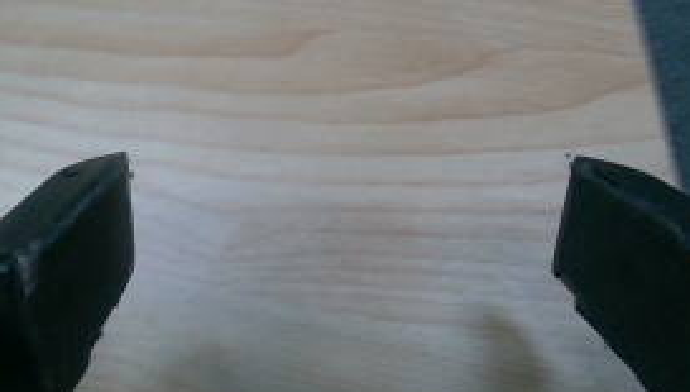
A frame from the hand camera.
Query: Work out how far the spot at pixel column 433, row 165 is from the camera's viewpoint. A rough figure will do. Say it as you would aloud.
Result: Fourteen centimetres.
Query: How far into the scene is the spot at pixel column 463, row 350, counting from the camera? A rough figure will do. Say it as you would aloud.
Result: Eleven centimetres.
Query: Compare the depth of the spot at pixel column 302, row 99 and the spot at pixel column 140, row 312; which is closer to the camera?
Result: The spot at pixel column 140, row 312.
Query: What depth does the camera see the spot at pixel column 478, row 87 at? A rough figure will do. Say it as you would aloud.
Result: Fifteen centimetres.
